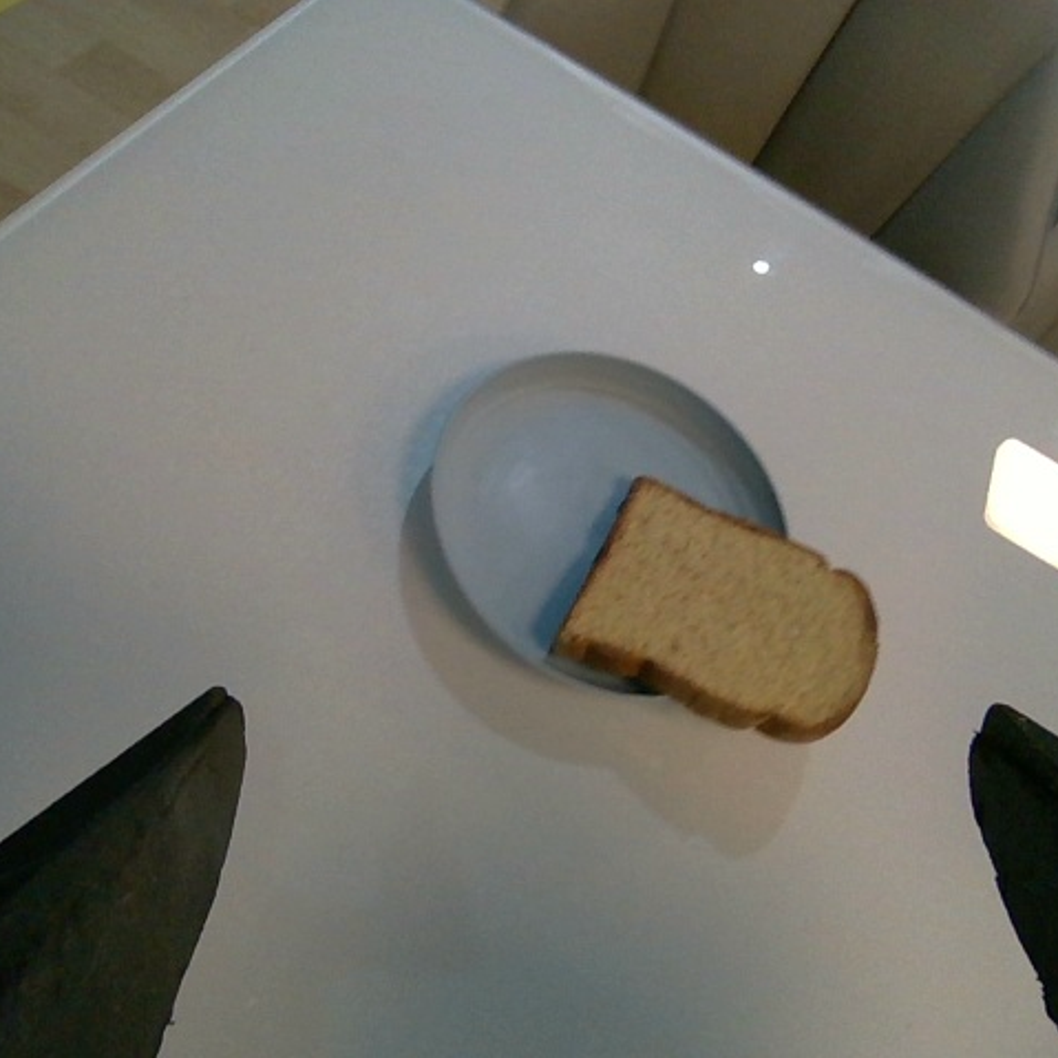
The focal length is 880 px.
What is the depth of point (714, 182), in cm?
65.2
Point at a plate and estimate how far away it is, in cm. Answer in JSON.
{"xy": [524, 471], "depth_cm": 47.1}
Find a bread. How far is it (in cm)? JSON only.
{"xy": [723, 635], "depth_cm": 42.0}
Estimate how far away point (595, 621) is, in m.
0.416
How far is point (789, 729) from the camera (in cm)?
40.5
